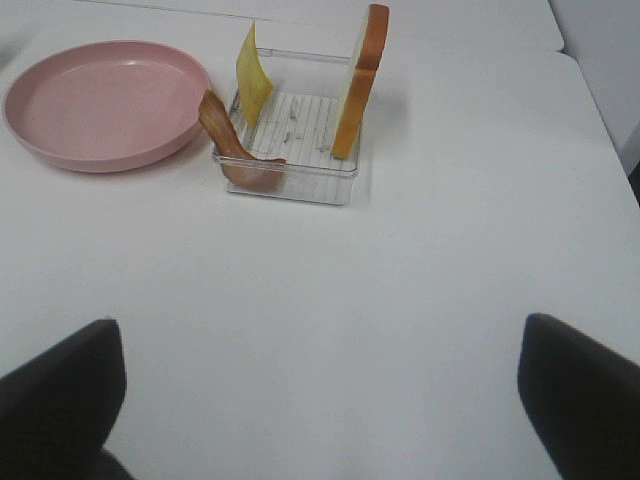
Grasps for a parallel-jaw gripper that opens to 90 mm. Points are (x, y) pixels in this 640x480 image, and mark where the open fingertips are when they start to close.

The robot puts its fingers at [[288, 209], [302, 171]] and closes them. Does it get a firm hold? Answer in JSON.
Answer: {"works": true}

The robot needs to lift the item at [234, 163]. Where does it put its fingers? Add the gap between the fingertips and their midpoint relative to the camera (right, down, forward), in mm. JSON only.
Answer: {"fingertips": [[176, 142], [257, 124]], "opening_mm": 76, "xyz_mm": [-93, -81, 458]}

